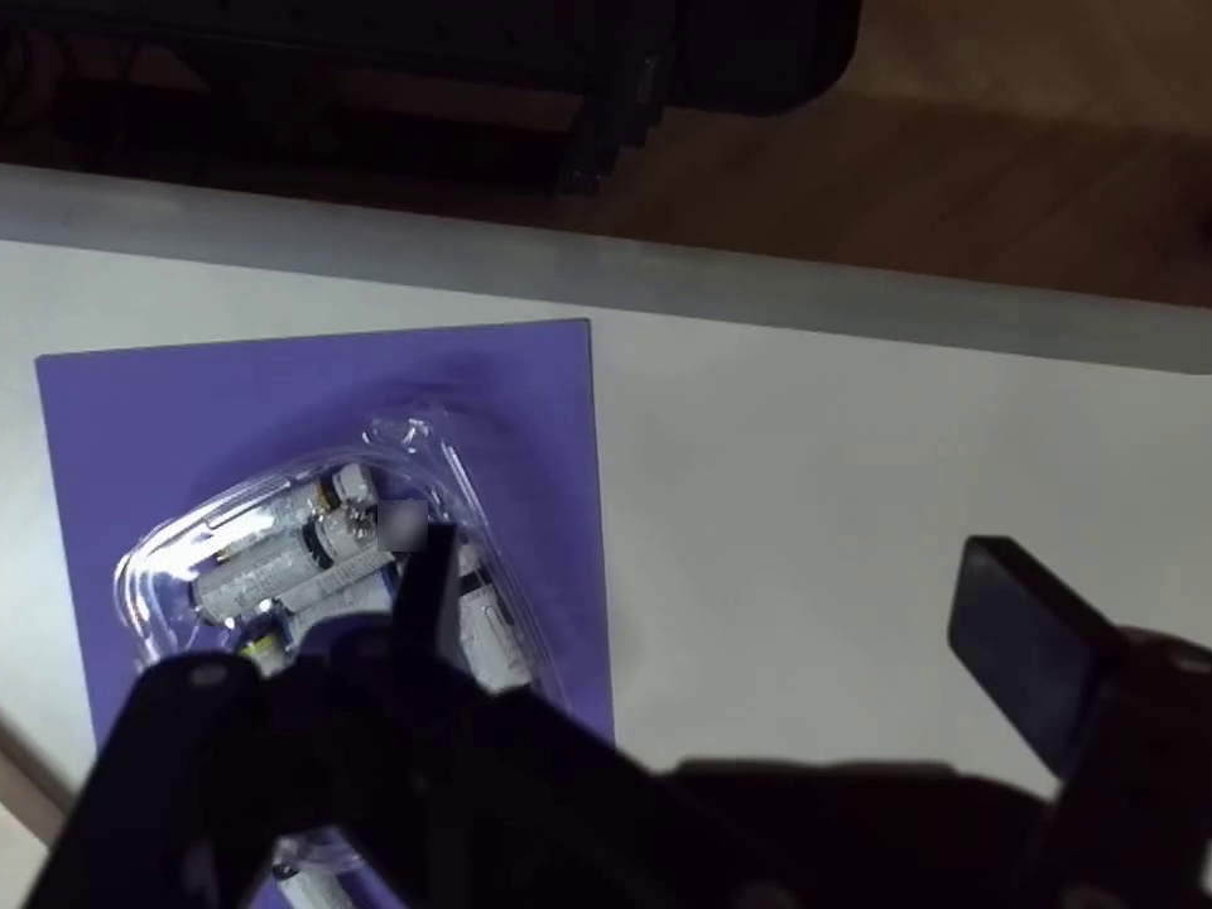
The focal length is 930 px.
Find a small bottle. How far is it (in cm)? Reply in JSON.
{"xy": [234, 591], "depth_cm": 42.9}
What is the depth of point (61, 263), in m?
0.425
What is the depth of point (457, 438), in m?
0.450
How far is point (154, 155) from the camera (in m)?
1.135
